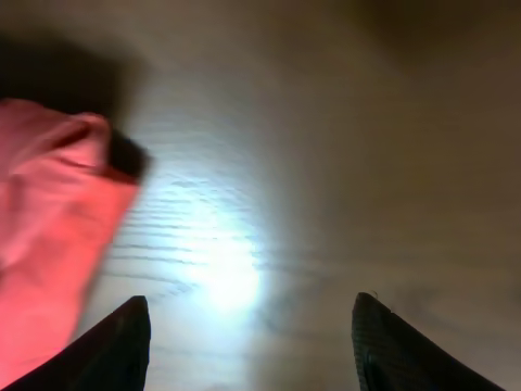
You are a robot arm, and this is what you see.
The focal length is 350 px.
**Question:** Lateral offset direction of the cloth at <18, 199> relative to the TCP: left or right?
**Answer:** Left

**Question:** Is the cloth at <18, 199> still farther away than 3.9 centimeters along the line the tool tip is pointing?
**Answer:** Yes

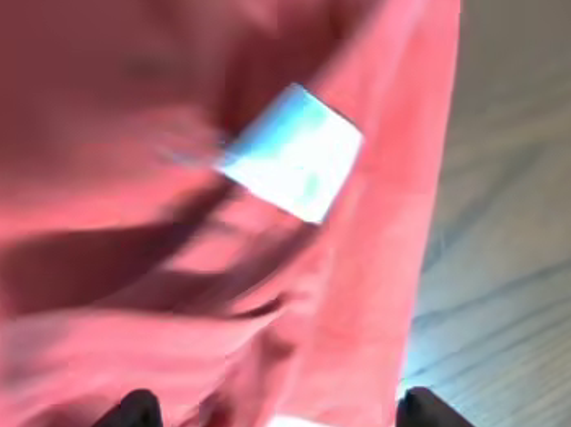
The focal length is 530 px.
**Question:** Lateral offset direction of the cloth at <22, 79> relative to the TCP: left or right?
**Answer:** Left

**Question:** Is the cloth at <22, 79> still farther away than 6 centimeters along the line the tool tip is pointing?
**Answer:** Yes

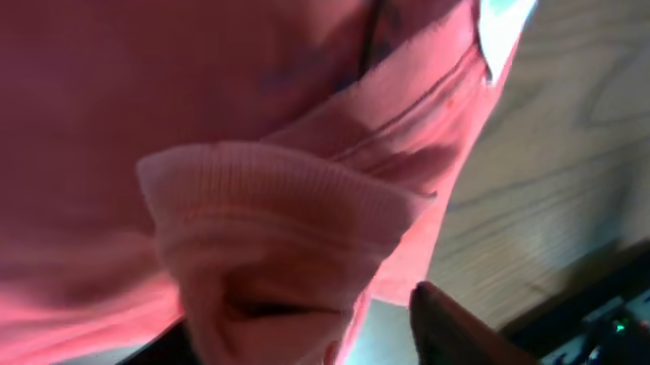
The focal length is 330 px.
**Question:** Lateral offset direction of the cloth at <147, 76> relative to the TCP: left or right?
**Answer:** Left

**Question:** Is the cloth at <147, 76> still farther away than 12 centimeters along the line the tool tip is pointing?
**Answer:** No

